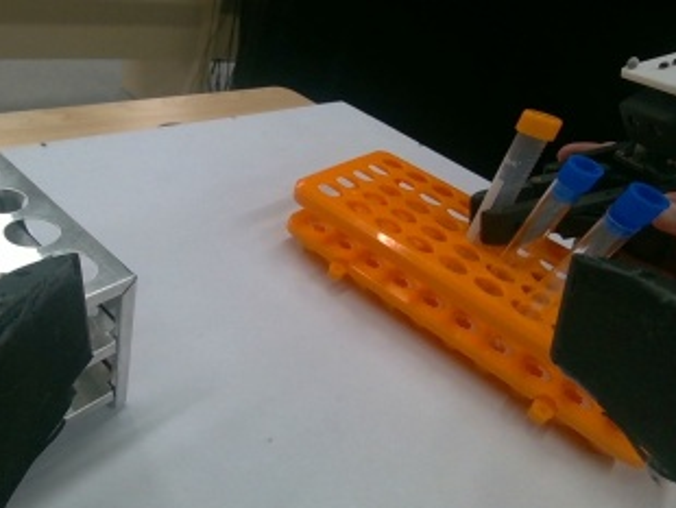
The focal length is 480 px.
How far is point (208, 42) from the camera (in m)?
1.766
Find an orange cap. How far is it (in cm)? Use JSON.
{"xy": [537, 125], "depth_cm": 25.8}
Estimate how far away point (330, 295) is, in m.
0.303
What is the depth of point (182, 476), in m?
0.190
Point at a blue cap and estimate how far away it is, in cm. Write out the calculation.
Location: (581, 171)
Endpoints: (556, 199), (590, 159)
Size in pixels = sqrt((590 - 556)**2 + (199 - 159)**2) = 52 px
Actual size ~ 2.4 cm
Depth = focal length * actual size / size in pixels = 480 * 2.4 / 52 = 22.2 cm
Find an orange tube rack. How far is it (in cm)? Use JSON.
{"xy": [380, 221], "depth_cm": 29.8}
